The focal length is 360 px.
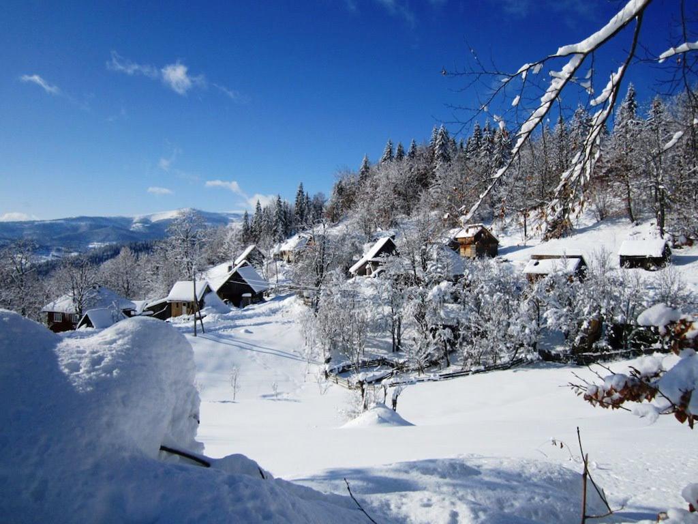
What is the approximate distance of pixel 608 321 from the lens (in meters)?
24.7

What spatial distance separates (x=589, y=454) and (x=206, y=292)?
3934 cm

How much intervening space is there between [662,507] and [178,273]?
59194 mm

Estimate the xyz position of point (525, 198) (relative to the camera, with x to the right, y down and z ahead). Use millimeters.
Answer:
(1915, -683, 3887)

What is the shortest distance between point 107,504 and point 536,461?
4.68 metres

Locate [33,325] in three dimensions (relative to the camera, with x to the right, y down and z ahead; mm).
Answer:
(-2085, 421, 2369)

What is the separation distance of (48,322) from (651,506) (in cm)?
4557

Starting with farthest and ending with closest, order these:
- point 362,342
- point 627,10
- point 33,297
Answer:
1. point 33,297
2. point 362,342
3. point 627,10

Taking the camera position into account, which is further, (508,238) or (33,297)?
(508,238)

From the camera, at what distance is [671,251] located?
31094mm

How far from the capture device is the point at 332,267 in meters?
38.9

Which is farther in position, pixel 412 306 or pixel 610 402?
pixel 412 306

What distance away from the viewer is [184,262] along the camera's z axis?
38.9 meters

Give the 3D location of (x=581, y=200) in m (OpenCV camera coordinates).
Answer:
(2.27, -0.60, 3.50)

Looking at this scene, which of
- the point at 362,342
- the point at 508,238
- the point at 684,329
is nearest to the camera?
the point at 684,329

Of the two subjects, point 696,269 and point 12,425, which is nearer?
point 12,425

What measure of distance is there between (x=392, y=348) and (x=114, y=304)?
27.8m

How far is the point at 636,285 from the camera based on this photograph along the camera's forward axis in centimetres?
2431

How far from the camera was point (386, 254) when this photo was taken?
3153 centimetres

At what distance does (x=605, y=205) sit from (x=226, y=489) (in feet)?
145

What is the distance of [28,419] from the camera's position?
1814 millimetres

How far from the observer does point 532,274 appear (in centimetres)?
2869

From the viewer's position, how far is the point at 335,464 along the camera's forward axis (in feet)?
15.8
